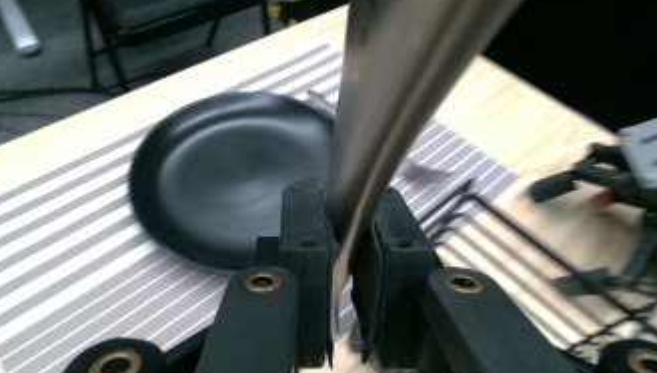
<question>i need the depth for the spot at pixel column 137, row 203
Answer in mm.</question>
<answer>350 mm.</answer>
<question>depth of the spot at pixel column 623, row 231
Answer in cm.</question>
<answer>42.1 cm.</answer>
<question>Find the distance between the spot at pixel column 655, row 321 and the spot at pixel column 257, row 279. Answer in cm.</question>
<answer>41.4 cm.</answer>
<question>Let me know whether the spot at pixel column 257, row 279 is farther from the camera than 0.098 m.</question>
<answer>No.</answer>
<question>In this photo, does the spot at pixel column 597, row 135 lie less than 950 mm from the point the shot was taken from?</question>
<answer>Yes.</answer>
